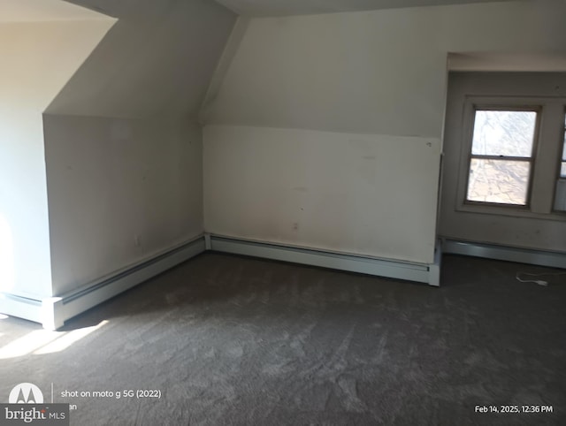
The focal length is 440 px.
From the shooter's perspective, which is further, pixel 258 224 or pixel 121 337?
pixel 258 224

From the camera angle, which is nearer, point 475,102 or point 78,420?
point 78,420

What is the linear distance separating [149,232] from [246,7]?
2073mm

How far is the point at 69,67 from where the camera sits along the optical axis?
273 centimetres

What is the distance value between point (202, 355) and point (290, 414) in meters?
0.76

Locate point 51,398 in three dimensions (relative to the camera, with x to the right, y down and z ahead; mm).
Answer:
(-1200, 961, 2293)

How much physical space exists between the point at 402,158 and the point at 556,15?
1500 millimetres

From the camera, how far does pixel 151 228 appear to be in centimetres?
404

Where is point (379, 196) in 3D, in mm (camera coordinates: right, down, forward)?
(900, -152, 4105)

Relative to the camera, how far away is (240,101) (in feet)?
14.0

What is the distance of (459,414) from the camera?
2.24m

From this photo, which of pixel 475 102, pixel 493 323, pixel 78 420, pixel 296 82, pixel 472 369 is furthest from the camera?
pixel 475 102

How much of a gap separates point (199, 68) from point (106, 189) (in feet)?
4.23

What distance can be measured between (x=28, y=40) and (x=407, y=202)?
3.16 meters

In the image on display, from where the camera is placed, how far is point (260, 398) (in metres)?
2.33

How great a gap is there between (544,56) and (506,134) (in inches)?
53.0

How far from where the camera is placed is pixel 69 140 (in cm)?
307

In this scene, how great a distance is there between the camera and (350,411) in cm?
224

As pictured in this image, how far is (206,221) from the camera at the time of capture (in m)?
4.89

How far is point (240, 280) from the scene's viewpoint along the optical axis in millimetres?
3992

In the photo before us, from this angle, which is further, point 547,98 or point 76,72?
point 547,98

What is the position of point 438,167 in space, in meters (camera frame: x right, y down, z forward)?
(1.34, -0.39, 3.81)

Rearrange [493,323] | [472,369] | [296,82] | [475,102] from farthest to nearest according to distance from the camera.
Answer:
[475,102] → [296,82] → [493,323] → [472,369]
